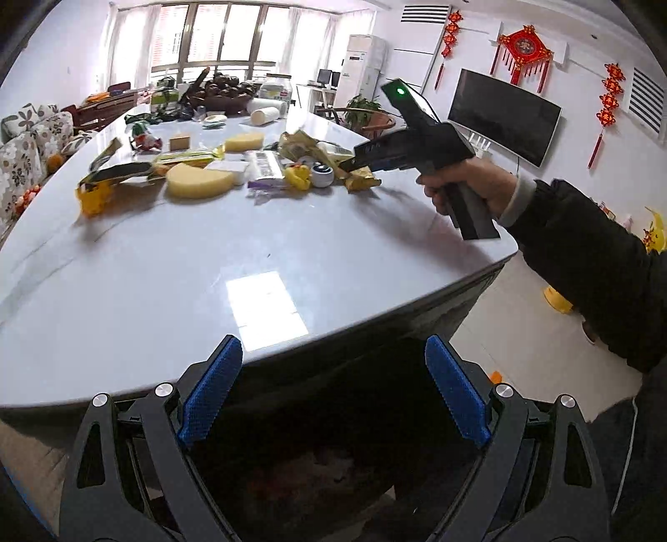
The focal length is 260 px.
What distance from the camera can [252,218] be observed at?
0.838 feet

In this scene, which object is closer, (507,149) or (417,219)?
(417,219)

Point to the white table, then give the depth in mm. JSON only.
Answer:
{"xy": [249, 249], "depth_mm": 220}

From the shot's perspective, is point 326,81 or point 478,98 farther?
point 326,81

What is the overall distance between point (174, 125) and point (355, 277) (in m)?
0.678

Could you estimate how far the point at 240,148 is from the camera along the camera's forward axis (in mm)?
386

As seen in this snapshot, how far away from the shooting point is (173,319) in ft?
0.492

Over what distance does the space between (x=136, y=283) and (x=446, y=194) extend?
0.317 m

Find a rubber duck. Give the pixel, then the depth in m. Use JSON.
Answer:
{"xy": [298, 175], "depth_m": 0.301}

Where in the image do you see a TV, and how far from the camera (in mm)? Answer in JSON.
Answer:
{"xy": [502, 114], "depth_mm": 1722}

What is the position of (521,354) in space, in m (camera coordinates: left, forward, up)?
(-1.135, 1.192, -0.495)

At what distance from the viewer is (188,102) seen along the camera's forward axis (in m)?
0.553

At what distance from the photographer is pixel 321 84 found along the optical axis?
3.583 m

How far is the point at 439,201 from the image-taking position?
0.901 feet

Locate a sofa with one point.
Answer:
(25, 141)

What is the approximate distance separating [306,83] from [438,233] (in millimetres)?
4730

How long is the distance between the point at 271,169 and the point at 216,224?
117 mm

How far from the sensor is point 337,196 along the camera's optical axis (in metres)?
0.334

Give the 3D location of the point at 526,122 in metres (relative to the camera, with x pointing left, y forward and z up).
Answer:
(-1.778, 1.562, 1.386)

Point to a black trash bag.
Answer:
[333,458]

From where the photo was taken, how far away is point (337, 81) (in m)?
3.402

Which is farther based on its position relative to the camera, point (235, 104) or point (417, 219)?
point (235, 104)
